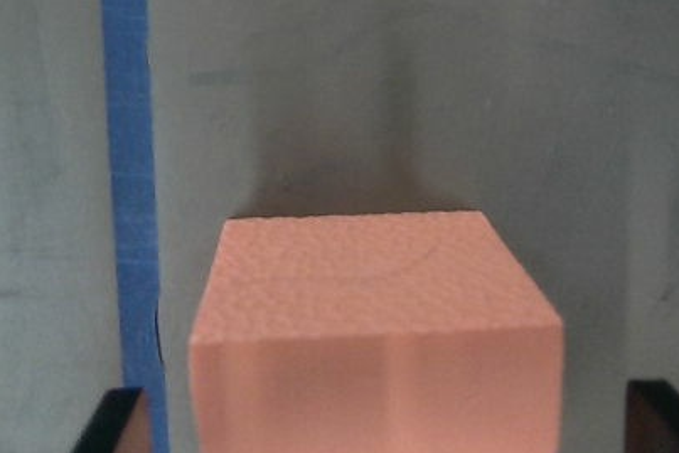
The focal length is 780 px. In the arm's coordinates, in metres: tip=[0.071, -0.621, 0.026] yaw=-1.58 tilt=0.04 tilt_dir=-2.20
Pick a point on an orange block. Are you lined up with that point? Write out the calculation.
Orange block: pixel (378, 354)
Going straight down, the gripper lands at: (381, 402)
Offset right in the picture ≈ -0.003 m
Offset up in the picture ≈ 0.025 m
Picture right, in the arm's axes = (cos(yaw), sin(yaw)) = (cos(-1.58), sin(-1.58)) = (-0.009, -1.000)
Picture up, in the arm's axes = (-sin(yaw), cos(yaw)) = (1.000, -0.009)
Move = offset right × picture right + offset up × picture up = -0.003 × (-0.009, -1.000) + 0.025 × (1.000, -0.009) = (0.025, 0.003) m
Target = tip + move = (0.071, -0.621) + (0.025, 0.003) = (0.096, -0.618) m
Length of the move = √(0.025² + 0.003²) = 0.025 m
Lined up (within 0.02 m)? 0.025 ≥ 0.02, so no
